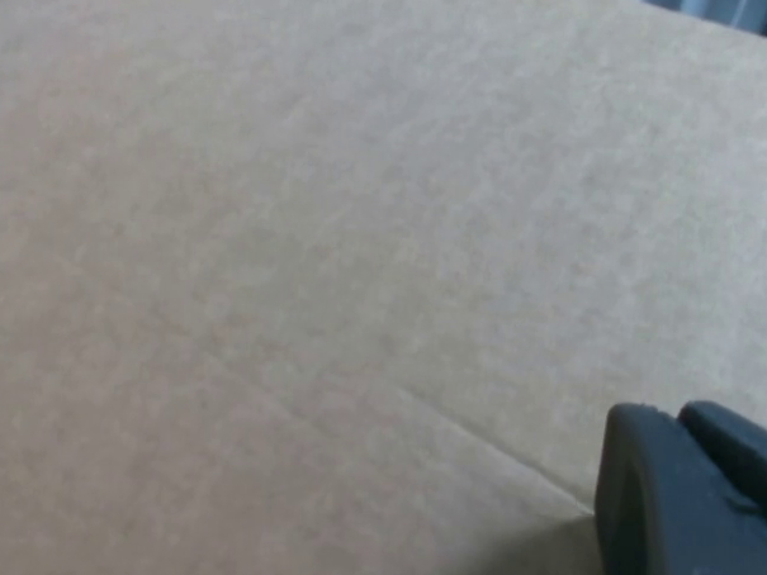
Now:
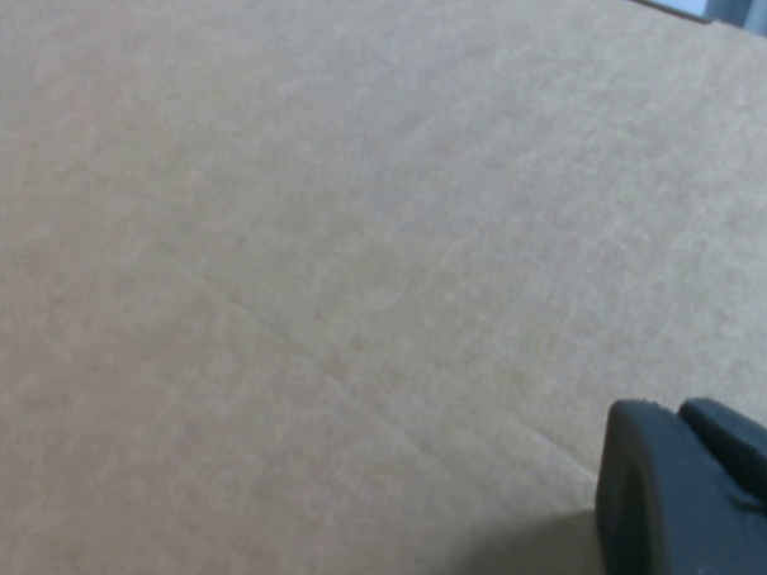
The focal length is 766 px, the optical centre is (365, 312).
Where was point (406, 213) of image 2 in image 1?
[282, 190]
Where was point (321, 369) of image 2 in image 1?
[197, 346]
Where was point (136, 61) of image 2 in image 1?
[17, 60]
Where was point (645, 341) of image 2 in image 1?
[504, 294]
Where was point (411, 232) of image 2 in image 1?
[287, 208]
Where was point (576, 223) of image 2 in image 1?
[442, 189]
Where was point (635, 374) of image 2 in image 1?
[494, 326]
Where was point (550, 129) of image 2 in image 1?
[420, 101]
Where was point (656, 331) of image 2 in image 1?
[514, 284]
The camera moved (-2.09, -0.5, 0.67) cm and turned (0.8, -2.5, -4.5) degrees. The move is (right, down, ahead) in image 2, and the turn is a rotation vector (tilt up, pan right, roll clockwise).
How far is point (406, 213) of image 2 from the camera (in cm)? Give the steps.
Match in image 1: (282, 190)
Lens distortion: small
Corrected for the turn = (282, 190) rotated by (-0.8, 2.5, 4.5) degrees = (325, 197)
Disparity in x = 325 - 406 = -81 px
Pixels from centre = 325 - 365 = -40 px
Depth = (focal length * move right - pixels from centre * move ahead) / disparity = (766 * (-2.09) - (-40) * 0.67) / (-81) = (-1600.94 - (-26.8)) / (-81) = -1574.14 / (-81) = 19.4 cm
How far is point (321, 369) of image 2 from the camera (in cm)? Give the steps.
Match in image 1: (197, 346)
Lens distortion: small
Corrected for the turn = (197, 346) rotated by (-0.8, 2.5, 4.5) degrees = (229, 344)
Disparity in x = 229 - 321 = -92 px
Pixels from centre = 229 - 365 = -136 px
Depth = (focal length * move right - pixels from centre * move ahead) / disparity = (766 * (-2.09) - (-136) * 0.67) / (-92) = (-1600.94 - (-91.12)) / (-92) = -1509.82 / (-92) = 16.4 cm
